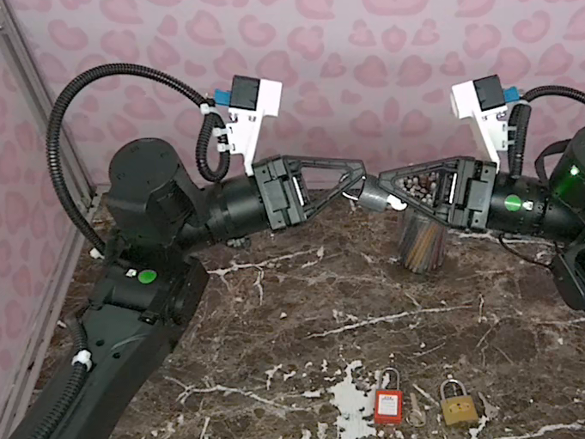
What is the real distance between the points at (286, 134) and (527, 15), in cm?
46.1
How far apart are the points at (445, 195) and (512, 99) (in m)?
0.115
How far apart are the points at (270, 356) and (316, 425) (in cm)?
13.5
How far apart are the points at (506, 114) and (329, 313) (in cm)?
53.4
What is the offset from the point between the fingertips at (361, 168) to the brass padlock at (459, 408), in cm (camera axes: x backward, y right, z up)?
-30.7, 14.3, -31.2
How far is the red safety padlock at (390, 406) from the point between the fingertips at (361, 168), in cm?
43.5
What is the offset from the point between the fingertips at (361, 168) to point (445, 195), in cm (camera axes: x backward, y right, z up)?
2.7, 7.8, -2.8
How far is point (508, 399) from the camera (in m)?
0.950
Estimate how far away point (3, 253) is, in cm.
101.8
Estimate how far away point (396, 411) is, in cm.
92.0
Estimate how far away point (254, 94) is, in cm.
58.8
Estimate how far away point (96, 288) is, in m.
0.542
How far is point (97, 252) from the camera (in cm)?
58.1
